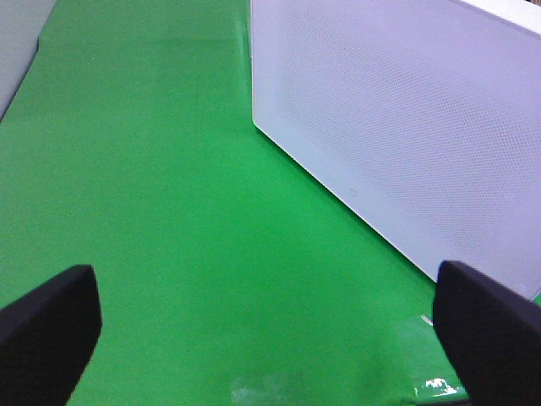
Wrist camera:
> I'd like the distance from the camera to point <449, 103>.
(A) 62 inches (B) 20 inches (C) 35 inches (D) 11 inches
D
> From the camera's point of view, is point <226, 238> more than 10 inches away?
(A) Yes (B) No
A
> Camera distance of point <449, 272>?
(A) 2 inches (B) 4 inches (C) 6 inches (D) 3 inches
B
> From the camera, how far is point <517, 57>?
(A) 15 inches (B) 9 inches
B
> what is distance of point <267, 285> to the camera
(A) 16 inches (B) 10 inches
A
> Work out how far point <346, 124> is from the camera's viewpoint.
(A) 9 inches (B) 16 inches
B
